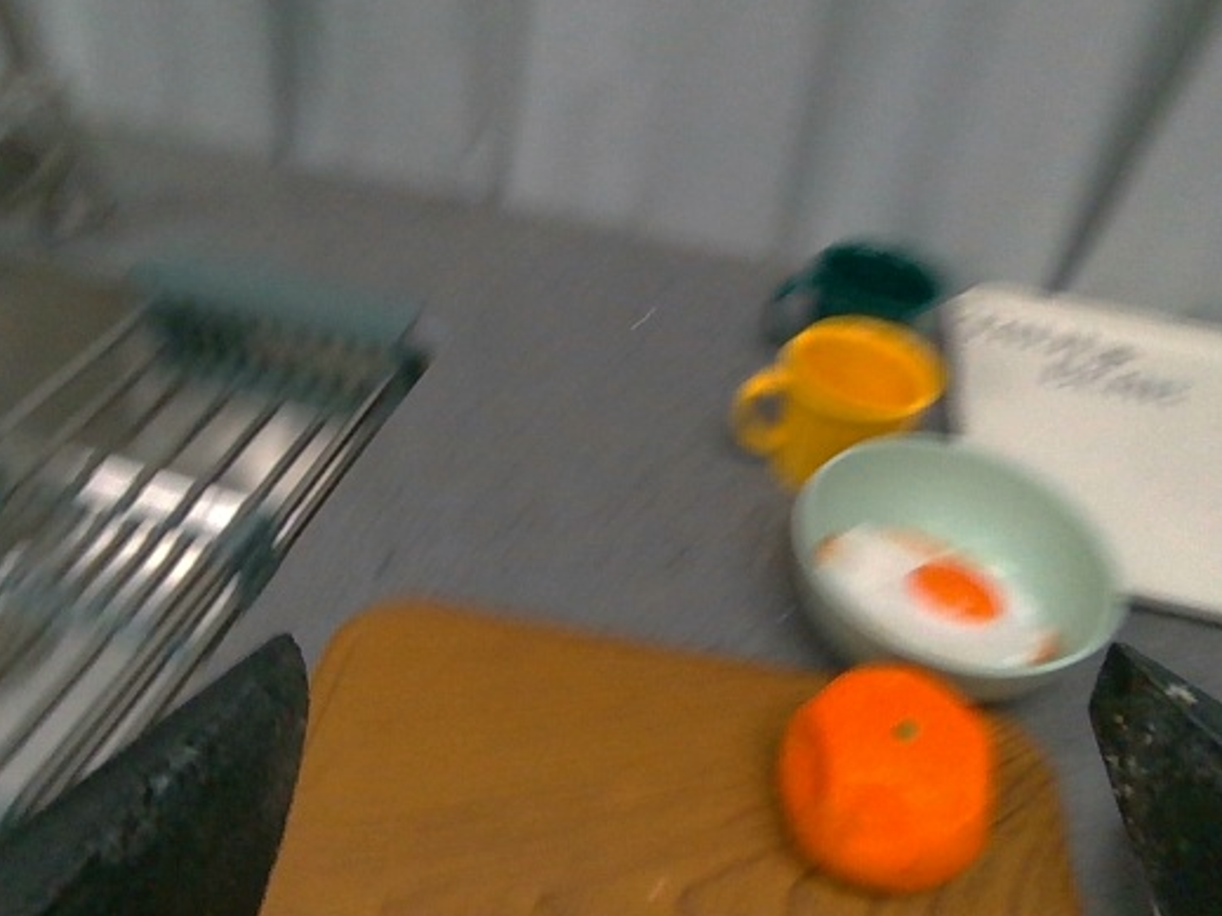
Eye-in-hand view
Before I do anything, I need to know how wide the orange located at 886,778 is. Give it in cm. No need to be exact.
7 cm

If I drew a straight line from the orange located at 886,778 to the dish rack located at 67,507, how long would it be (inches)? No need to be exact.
18 in

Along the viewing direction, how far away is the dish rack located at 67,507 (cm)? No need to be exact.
51 cm

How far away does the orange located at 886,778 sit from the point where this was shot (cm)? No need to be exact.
30 cm

